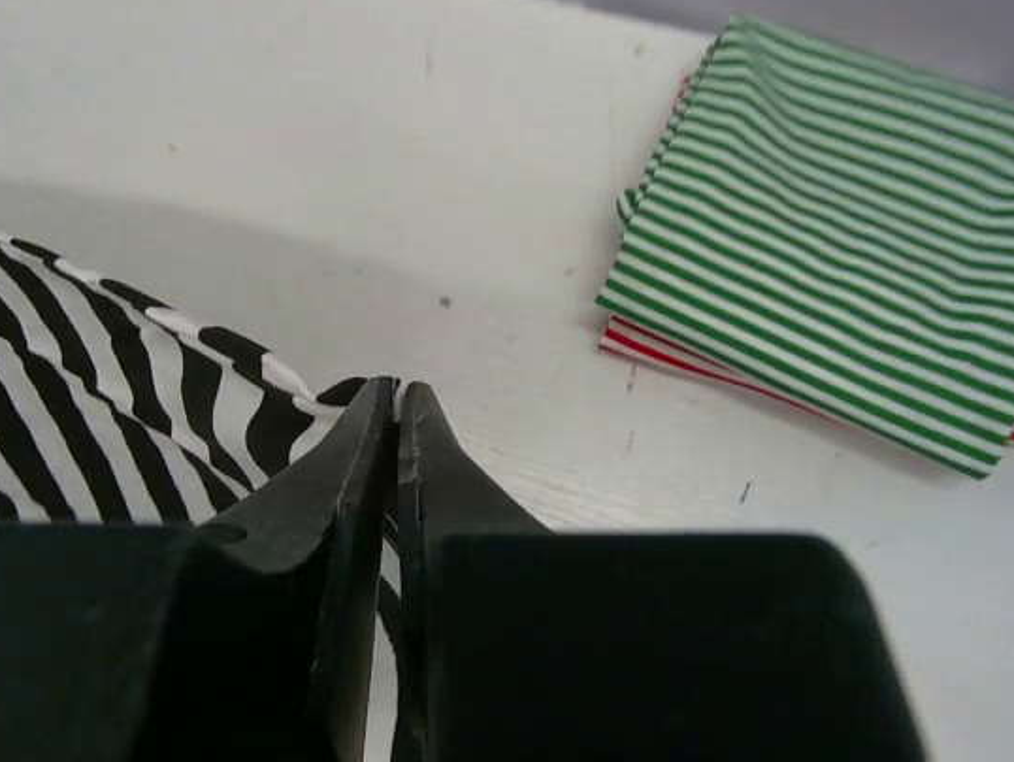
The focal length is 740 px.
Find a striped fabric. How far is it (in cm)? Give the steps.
Position in the image: (828, 215)
Edge pixels: (784, 397), (918, 71)
Size in the image = √((918 − 784)² + (397 − 71)²) = 352 px
True size ≈ 18.3 cm
Depth = focal length × true size / size in the image = 740 × 18.3 / 352 = 38.5 cm
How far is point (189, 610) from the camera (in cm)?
3.4
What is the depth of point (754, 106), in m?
0.38
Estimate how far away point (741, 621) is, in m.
0.03
